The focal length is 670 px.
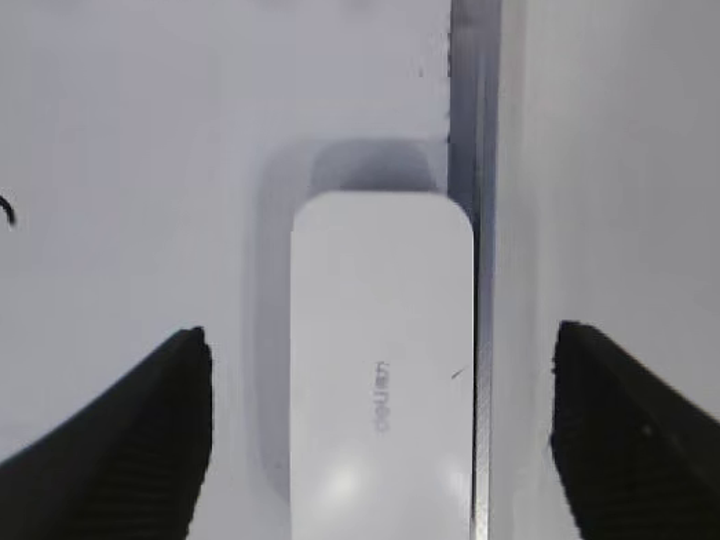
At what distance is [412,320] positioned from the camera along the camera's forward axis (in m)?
0.216

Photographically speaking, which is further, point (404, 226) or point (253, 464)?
point (253, 464)

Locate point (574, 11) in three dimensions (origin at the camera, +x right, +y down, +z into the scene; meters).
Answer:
(0.073, -0.087, 0.222)

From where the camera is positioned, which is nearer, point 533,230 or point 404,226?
point 404,226

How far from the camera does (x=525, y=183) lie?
0.765 ft

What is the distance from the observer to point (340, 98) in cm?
22.6

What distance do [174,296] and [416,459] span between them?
99 mm

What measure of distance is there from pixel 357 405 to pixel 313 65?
0.371 ft

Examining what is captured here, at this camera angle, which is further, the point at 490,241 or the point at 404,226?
the point at 490,241

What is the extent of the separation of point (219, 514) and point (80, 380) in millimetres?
69

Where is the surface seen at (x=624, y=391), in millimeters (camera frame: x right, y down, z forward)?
(36, 17, 93)

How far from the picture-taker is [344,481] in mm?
226

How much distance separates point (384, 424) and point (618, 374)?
5.23 inches

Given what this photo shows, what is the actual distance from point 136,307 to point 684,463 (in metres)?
0.200

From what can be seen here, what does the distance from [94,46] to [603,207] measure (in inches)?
7.12

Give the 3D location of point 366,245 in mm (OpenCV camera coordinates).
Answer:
(2, -8, 213)

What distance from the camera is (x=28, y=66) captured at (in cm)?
22.5

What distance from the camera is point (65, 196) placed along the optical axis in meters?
0.233

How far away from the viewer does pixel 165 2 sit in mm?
220

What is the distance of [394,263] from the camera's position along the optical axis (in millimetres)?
214

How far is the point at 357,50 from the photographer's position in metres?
0.222
